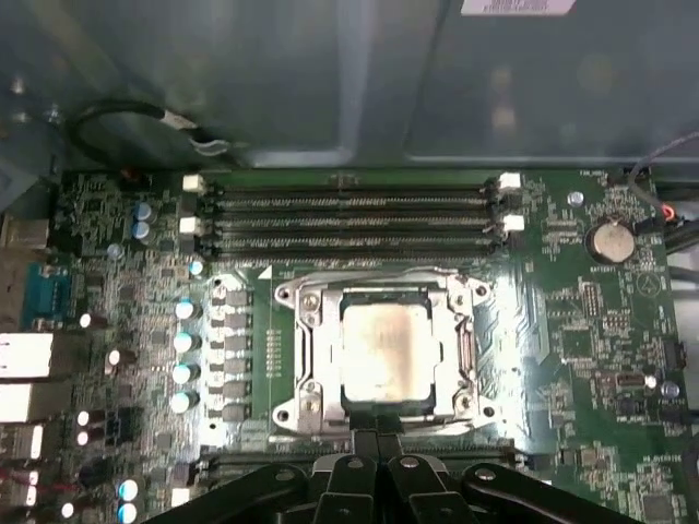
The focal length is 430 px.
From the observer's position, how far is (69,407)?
19.4 centimetres

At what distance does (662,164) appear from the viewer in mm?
221

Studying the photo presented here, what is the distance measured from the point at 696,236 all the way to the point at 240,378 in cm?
24.5

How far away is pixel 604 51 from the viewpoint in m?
0.137

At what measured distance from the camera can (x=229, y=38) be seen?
134 millimetres

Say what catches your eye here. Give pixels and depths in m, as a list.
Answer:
- motherboard socket [309, 328]: 0.202 m
- coin battery [609, 241]: 0.210 m
- cpu [389, 348]: 0.197 m

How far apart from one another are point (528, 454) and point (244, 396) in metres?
0.132

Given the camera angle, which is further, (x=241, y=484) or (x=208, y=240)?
(x=208, y=240)

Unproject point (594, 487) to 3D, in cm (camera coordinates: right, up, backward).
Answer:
(11.3, -10.0, -19.6)

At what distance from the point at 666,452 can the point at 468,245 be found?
0.133 metres

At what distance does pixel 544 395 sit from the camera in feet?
0.665

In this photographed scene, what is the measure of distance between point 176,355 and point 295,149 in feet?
0.369

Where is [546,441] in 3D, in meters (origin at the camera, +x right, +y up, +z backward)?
(0.092, -0.080, -0.199)

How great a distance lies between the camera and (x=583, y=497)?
0.196 m

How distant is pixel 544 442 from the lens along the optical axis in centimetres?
19.9

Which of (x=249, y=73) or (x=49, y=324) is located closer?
(x=249, y=73)

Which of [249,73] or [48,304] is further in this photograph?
[48,304]

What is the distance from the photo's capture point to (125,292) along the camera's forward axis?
0.206 meters
